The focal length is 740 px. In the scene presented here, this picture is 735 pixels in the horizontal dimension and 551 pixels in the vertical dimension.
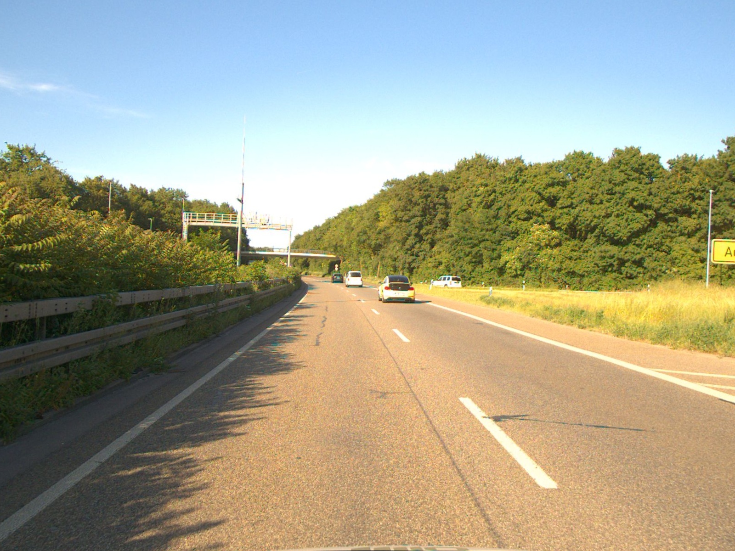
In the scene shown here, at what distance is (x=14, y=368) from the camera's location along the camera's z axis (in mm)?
7473

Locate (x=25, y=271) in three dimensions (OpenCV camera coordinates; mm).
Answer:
(-3560, -44, 7749)

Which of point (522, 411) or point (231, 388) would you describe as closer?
point (522, 411)

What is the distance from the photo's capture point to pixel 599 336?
64.7 ft

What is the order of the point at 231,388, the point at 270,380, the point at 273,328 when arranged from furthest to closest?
the point at 273,328 > the point at 270,380 > the point at 231,388

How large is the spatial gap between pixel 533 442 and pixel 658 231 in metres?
71.3

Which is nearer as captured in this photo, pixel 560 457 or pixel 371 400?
pixel 560 457

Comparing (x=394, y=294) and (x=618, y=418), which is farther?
(x=394, y=294)

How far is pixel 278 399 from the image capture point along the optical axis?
9264mm

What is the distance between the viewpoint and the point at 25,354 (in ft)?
24.9

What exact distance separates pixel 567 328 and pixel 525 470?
17216 mm

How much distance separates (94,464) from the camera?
19.8 feet

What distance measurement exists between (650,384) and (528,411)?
315 cm

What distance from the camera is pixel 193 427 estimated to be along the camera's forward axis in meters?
7.45

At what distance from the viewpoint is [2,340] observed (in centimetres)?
812

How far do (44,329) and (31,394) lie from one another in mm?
1976

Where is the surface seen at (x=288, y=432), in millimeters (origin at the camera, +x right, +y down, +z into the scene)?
(-776, 1472, 7312)

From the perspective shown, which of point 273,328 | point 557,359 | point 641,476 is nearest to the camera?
point 641,476

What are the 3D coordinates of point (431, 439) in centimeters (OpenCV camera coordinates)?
(61, 150, 711)

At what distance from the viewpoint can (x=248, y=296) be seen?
84.7 ft

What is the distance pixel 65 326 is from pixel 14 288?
1.28m

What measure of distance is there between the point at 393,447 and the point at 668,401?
4.60 m

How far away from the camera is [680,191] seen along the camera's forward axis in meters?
73.7
